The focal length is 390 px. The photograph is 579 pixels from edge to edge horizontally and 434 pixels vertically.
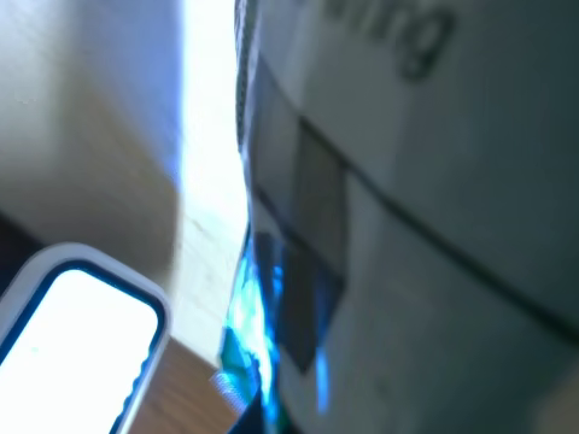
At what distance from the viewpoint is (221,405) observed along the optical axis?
1.223 feet

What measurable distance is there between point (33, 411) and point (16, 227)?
5.35 inches

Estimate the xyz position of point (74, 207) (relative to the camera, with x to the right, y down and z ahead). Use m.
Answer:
(-0.128, -0.005, 0.242)

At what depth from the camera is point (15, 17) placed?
0.533 feet

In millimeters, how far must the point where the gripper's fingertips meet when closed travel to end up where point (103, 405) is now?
141

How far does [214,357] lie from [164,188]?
20.6 centimetres

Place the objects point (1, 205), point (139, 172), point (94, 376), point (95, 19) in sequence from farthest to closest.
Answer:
1. point (1, 205)
2. point (139, 172)
3. point (94, 376)
4. point (95, 19)

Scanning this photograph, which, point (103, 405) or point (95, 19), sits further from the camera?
point (103, 405)

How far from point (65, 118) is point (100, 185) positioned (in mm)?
43

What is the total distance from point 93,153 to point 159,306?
0.09 m

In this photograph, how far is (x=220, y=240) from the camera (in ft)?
0.81

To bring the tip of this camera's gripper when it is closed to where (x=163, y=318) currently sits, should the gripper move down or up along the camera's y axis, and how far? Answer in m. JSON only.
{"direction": "down", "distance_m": 0.022}

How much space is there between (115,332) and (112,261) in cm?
3.5

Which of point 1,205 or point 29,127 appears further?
point 1,205

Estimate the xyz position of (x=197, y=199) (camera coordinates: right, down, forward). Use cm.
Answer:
(-5.2, -1.0, 22.4)

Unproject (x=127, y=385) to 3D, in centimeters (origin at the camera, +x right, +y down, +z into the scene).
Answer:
(-7.9, 8.2, 19.5)

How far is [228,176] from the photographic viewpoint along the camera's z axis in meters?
0.21

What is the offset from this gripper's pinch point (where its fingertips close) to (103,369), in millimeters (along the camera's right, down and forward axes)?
(-92, 37, 92)

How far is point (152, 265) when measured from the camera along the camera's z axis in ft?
0.90

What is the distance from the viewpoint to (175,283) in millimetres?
285

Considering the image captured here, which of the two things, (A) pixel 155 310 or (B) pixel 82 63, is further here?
(A) pixel 155 310

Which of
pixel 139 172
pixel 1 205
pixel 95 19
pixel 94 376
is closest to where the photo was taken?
pixel 95 19

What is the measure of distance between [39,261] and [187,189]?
7.7 cm

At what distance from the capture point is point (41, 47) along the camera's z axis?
170 millimetres

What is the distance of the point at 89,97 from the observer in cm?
18.5

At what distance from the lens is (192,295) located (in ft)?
0.96
